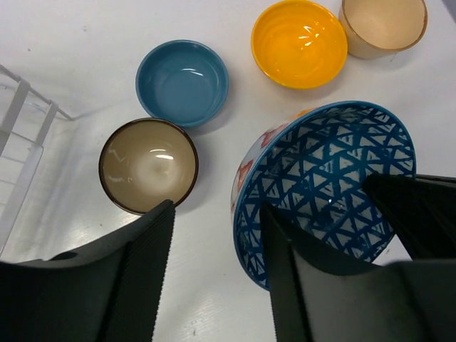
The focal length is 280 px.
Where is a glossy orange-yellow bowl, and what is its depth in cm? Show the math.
Position in the image: (300, 48)
Opposite edges: (251, 44), (347, 44)
Size in pixels = 347 − 251 = 96 px
Actual size ≈ 12.5 cm
Distance = focal length × actual size ÷ size in pixels = 280 × 12.5 ÷ 96 = 36.5 cm
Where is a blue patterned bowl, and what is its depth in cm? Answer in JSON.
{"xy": [308, 167], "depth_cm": 19.1}
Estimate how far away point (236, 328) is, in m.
0.34
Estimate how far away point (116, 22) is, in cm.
40.4
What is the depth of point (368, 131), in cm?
16.4
